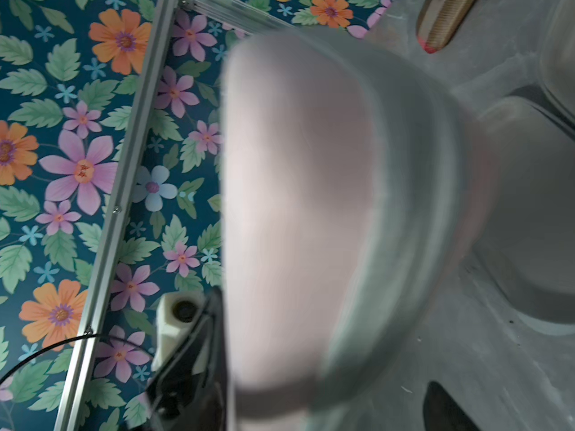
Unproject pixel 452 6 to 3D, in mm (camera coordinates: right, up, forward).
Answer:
(173, 204, 308)

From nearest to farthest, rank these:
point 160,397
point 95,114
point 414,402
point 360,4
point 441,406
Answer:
point 441,406 → point 160,397 → point 414,402 → point 360,4 → point 95,114

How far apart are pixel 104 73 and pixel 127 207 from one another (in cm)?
25.0

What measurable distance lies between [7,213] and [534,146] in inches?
30.58

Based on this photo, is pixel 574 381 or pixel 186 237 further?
pixel 186 237

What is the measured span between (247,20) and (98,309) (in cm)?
61.9

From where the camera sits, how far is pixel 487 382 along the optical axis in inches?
8.57

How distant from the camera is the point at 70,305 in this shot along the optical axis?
60.0cm

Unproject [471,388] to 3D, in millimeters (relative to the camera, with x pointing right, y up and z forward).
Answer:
(150, -132, 229)

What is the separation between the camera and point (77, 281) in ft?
1.983

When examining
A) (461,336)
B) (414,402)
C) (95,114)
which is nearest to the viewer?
(461,336)

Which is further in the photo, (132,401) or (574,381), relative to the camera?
(132,401)

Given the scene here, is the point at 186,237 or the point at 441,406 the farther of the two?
the point at 186,237

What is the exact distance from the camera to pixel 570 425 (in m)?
0.163

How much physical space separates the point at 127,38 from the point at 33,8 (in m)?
0.148

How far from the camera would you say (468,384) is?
0.764 feet

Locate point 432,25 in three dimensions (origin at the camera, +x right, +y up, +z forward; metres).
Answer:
(0.163, 0.198, 0.331)

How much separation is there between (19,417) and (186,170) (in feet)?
1.677

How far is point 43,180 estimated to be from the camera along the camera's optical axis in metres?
0.600

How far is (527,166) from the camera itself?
22.2 centimetres

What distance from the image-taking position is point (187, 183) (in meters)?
0.666

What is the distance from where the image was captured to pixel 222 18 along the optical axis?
66.7 centimetres

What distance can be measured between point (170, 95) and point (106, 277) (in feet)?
1.188
